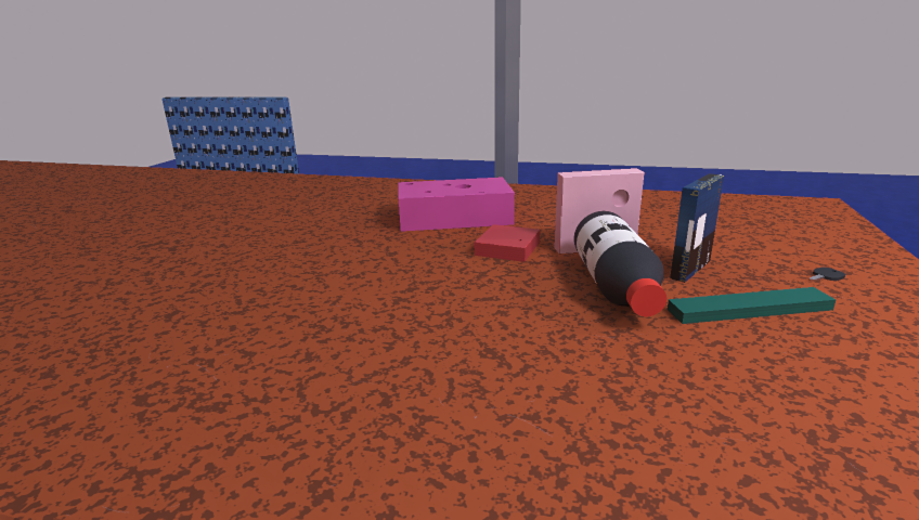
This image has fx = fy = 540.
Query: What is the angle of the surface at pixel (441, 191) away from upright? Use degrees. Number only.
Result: 88
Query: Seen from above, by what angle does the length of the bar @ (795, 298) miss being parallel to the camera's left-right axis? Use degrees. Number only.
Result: 8
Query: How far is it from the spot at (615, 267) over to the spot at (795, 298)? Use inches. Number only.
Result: 6.7
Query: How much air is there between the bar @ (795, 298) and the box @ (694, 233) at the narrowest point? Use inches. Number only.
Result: 2.0
